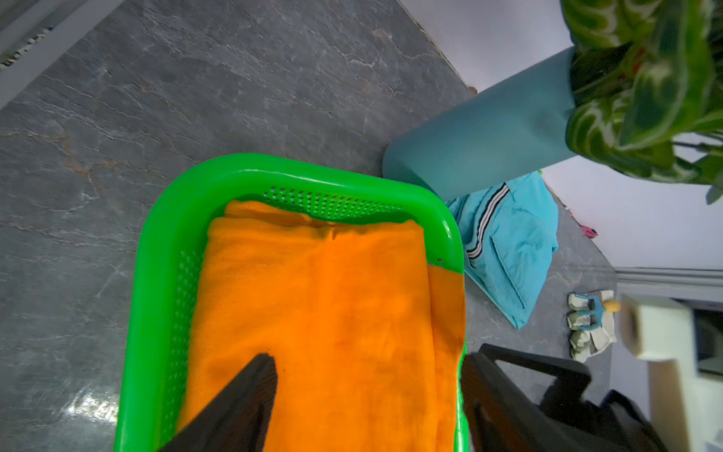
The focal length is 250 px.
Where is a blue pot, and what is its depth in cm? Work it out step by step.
Pixel: (498, 137)
Edges: (471, 98), (512, 178)
Size in pixels = sqrt((512 - 471)^2 + (178 - 98)^2) = 90 px
Physical size: about 7.6 cm
Distance = focal length * physical size / size in pixels = 250 * 7.6 / 90 = 21.1 cm
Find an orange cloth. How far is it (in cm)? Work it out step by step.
Pixel: (332, 297)
Edges: (193, 318), (461, 351)
Size in pixels = sqrt((461 - 193)^2 + (351 - 318)^2) = 270 px
Physical size: about 22.3 cm
Distance = focal length * physical size / size in pixels = 250 * 22.3 / 270 = 20.6 cm
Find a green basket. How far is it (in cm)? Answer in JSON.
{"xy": [340, 196], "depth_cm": 21.6}
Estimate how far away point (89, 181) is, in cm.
20.4
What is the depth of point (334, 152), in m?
0.313
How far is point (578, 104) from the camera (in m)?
0.159
